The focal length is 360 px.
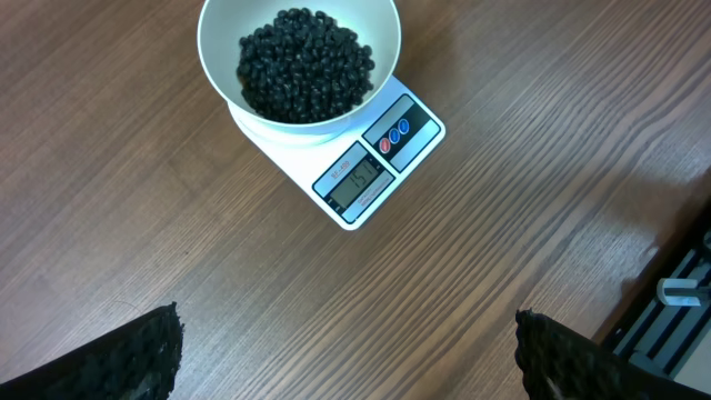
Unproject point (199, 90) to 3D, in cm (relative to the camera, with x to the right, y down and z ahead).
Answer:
(-17.1, -12.0, 39.1)

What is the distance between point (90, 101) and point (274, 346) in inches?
12.82

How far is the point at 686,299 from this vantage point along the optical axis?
0.35 metres

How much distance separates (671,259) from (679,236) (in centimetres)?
2.8

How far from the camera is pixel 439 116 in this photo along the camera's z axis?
0.40m

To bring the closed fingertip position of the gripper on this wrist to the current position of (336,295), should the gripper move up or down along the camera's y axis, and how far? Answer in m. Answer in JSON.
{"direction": "down", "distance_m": 0.061}

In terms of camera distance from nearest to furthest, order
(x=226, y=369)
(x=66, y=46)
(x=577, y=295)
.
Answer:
(x=226, y=369), (x=577, y=295), (x=66, y=46)

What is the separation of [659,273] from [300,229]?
0.38 metres

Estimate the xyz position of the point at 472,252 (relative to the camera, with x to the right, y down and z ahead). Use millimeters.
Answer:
(120, 54, 373)

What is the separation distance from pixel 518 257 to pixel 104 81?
18.96 inches

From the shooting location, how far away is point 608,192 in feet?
1.28

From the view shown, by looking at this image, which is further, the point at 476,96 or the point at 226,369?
the point at 476,96

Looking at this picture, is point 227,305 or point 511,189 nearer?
point 227,305

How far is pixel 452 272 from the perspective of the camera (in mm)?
369

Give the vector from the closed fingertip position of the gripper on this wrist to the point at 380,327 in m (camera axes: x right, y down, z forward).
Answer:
(0.025, 0.092, 0.262)

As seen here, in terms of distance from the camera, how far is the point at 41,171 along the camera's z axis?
370 millimetres

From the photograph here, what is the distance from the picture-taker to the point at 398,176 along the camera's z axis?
366mm

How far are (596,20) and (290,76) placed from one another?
1.221 ft

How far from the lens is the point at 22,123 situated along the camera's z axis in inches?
14.89

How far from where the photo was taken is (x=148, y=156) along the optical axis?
1.237ft

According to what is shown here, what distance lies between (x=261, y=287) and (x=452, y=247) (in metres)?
0.20

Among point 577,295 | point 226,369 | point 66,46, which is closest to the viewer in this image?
point 226,369

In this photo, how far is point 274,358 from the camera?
0.35 meters

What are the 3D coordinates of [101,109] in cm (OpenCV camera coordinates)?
(-27.4, -9.8, 38.4)

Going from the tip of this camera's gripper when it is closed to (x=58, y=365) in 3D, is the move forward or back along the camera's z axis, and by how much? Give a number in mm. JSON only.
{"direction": "back", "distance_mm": 33}

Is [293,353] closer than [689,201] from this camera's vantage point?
Yes

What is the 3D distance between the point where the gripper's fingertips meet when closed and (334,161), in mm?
275
